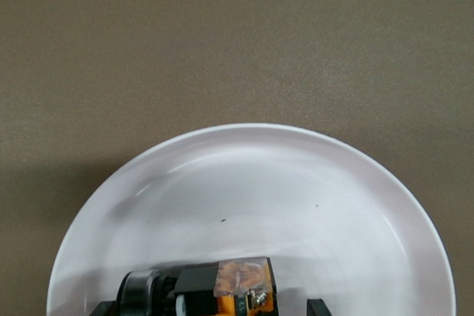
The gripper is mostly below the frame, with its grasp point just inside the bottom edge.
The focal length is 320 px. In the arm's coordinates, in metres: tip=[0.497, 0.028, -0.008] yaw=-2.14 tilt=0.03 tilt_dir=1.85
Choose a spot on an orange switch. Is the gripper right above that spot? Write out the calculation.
Orange switch: at (207, 312)
Going straight down, the gripper lands at: (212, 305)
Gap right in the picture ~ 0.001 m
Gap up in the picture ~ 0.016 m (as if seen from straight overhead; perspective puts the point's pixel below the landing spot)
Picture right, in the arm's axes = (cos(yaw), sin(yaw)) = (cos(-2.14), sin(-2.14)) = (-0.539, -0.842)
Picture up, in the arm's axes = (-sin(yaw), cos(yaw)) = (0.842, -0.539)
Move = gap right * picture right + gap up * picture up = 0.001 * (-0.539, -0.842) + 0.016 * (0.842, -0.539) = (0.013, -0.009) m
Goal = tip + move = (0.497, 0.028) + (0.013, -0.009) = (0.510, 0.019) m
Distance to move = sqrt(0.013**2 + (-0.009)**2) = 0.016 m
Lined up (within 0.02 m)? 0.016 < 0.02, so yes
